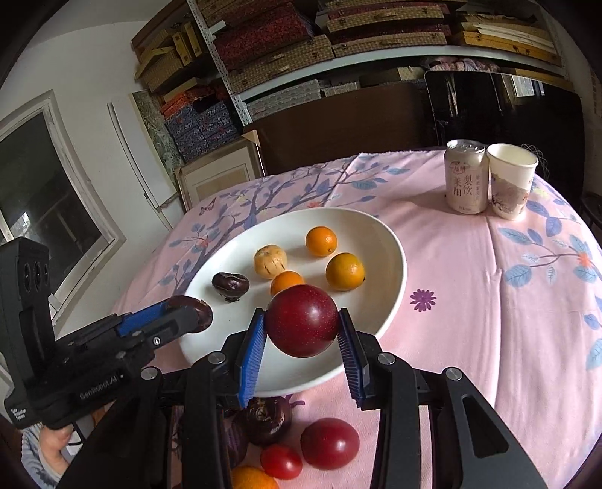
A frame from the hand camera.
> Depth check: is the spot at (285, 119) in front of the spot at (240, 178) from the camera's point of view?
Yes.
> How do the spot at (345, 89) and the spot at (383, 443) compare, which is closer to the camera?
The spot at (383, 443).
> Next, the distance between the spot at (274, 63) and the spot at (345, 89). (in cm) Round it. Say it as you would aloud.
Thirty-six centimetres.
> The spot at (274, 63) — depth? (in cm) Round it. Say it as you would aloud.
Eighty centimetres.
